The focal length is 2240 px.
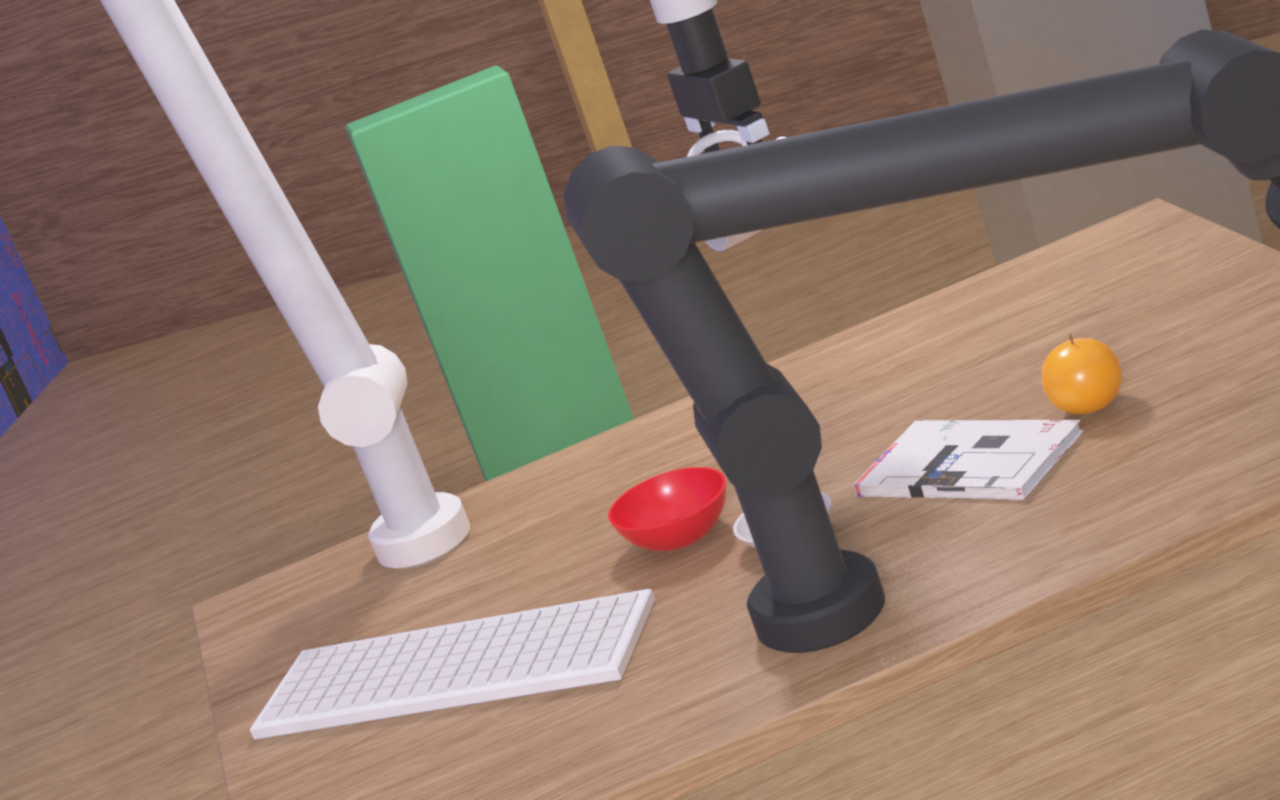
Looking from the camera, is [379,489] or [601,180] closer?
[601,180]

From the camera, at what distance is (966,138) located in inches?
66.25

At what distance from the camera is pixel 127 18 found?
2.044 meters

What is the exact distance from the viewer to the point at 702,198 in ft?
5.553

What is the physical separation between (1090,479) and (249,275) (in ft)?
12.199

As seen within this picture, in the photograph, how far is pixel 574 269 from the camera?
3.208m

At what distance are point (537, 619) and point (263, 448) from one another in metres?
2.607

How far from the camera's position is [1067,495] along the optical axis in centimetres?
192.5

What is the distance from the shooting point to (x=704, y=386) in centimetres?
175.7

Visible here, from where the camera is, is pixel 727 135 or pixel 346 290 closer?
pixel 727 135

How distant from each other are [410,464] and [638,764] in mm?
565

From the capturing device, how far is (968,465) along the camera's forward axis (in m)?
2.011

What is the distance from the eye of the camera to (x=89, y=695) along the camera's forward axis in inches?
146.18

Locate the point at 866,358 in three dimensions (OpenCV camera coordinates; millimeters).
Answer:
(237, -43, 2342)

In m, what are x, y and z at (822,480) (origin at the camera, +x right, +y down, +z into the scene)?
(0.172, 0.076, 2.110)

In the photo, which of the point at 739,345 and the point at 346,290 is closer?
the point at 739,345

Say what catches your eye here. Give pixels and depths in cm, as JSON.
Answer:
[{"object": "bowl", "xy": [670, 508], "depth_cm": 213.3}]

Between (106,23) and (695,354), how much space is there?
147.57 inches
